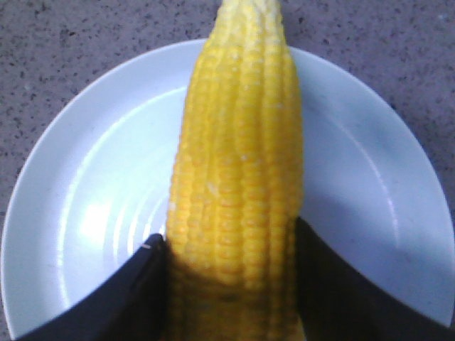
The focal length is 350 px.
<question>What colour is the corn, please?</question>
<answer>Yellow</answer>
<question>How should the TCP move, along its own three axes, to reach the corn at pixel x=239, y=192? I need it in millimeters. Digits only. Positive means right and up and forward.</question>
<answer>[1, 26, -5]</answer>
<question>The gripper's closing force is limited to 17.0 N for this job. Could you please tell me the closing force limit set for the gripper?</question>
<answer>17.0 N</answer>
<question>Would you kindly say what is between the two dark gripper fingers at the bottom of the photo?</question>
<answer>The corn</answer>
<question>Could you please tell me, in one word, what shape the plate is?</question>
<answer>Round</answer>
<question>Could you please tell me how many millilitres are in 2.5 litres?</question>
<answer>2500 millilitres</answer>
